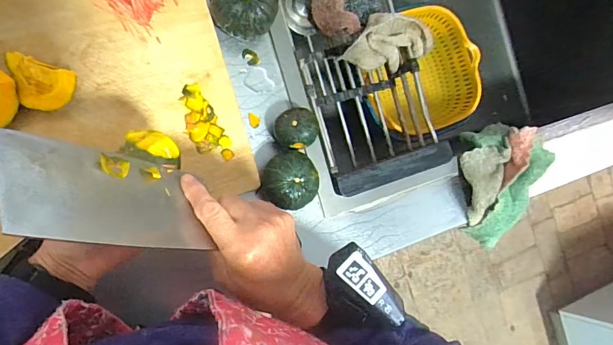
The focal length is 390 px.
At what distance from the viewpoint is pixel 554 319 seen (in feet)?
5.979

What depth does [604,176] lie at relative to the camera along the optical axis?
1975 mm

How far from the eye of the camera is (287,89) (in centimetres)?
54.0

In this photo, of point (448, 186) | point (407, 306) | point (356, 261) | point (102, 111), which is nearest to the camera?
point (356, 261)

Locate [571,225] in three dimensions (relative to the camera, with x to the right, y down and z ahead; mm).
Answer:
(1196, 248, 1959)

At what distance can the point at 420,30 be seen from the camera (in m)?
0.628

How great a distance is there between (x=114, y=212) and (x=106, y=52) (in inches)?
11.12

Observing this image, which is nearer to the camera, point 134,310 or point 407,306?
point 134,310

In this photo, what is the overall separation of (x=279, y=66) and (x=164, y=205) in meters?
0.311

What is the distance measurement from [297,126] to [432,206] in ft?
0.850

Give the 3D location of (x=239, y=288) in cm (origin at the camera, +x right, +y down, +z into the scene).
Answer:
(-5.4, 9.3, 30.4)

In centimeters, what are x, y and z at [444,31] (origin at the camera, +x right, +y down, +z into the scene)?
(26.6, -27.6, 83.6)

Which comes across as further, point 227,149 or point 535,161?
point 535,161

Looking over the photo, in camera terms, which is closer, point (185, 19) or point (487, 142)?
point (185, 19)

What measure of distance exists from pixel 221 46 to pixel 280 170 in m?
0.186

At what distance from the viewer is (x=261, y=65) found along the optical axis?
53.4 centimetres

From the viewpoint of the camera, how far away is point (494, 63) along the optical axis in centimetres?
100.2

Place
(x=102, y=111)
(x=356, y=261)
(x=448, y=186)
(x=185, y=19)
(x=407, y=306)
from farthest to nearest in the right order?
(x=407, y=306) > (x=448, y=186) > (x=185, y=19) > (x=102, y=111) > (x=356, y=261)

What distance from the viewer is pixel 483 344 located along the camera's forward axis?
1.593 metres

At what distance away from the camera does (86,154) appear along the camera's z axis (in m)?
0.259

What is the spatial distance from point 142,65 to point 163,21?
2.39 inches

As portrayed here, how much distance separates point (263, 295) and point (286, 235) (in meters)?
0.052

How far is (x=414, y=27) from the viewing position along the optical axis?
0.624m
